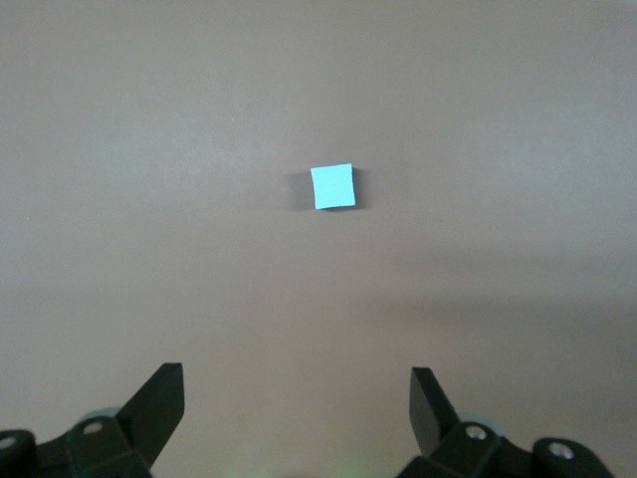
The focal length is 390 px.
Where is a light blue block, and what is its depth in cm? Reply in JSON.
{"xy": [332, 181], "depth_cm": 56.3}
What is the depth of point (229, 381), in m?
0.665
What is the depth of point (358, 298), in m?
0.643
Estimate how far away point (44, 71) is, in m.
0.622
